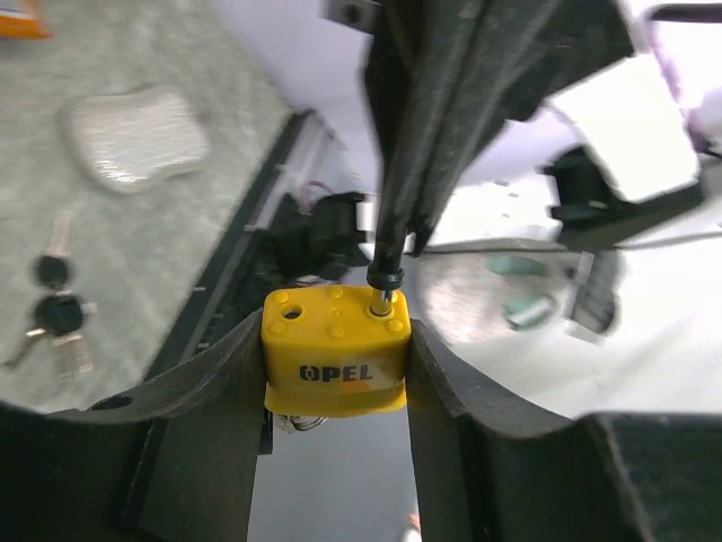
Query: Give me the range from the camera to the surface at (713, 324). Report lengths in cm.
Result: 114.5 cm
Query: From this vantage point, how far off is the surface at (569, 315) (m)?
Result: 0.642 m
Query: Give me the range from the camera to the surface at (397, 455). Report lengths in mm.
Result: 731 mm
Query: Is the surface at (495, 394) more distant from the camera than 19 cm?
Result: No
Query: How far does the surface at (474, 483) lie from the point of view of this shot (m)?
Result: 0.061 m
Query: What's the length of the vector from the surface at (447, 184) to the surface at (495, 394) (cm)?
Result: 4.4 cm
